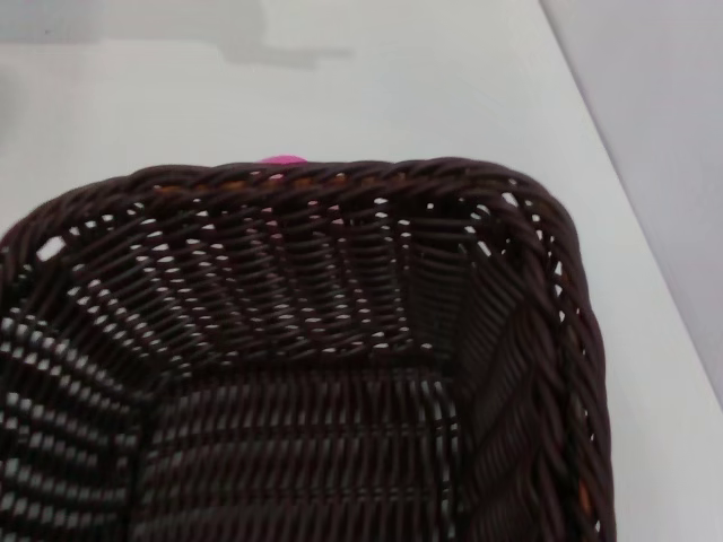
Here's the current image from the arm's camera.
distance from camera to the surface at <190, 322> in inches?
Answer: Around 13.4 in.
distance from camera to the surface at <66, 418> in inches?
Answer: Around 11.9 in.
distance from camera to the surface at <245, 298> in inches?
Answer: Around 13.1 in.
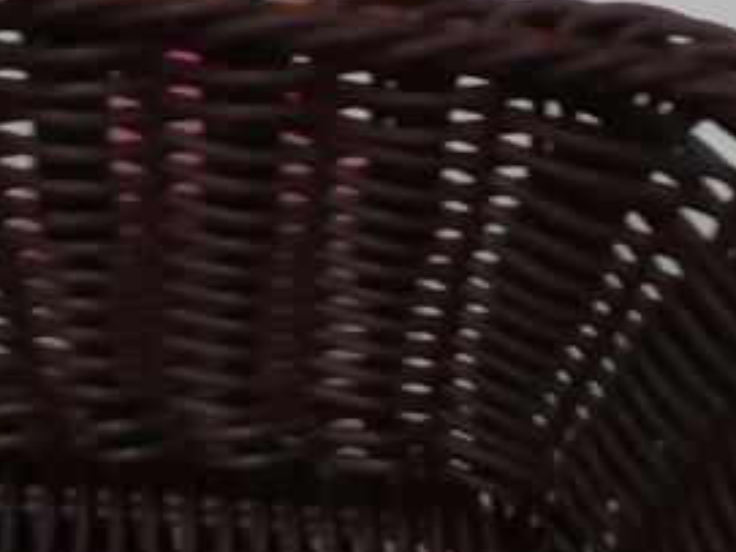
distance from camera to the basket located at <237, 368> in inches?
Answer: Around 11.6 in.
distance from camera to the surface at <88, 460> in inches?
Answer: Around 12.2 in.
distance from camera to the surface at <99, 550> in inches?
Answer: Around 11.9 in.
